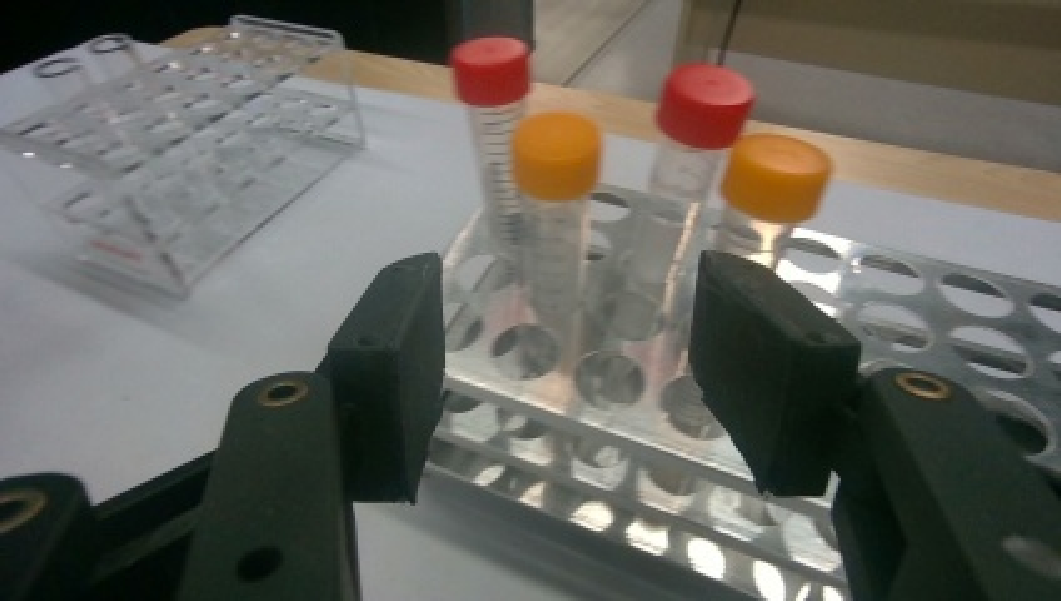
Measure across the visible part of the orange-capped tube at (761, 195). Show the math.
Actual size ≈ 2.0 cm
Opposite edges: (721, 182), (814, 213)
Apparent size = √((814 - 721)² + (213 - 182)²) = 98 px
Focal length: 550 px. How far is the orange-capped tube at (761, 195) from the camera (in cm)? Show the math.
Distance = focal length × actual size / apparent size = 550 × 2.0 / 98 = 11.2 cm
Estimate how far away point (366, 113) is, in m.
0.395
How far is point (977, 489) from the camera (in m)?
0.054
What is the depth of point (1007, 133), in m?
1.761
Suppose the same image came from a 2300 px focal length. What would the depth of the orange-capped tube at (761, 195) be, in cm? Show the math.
Distance = focal length × actual size / apparent size = 2300 × 2.0 / 98 = 46.9 cm
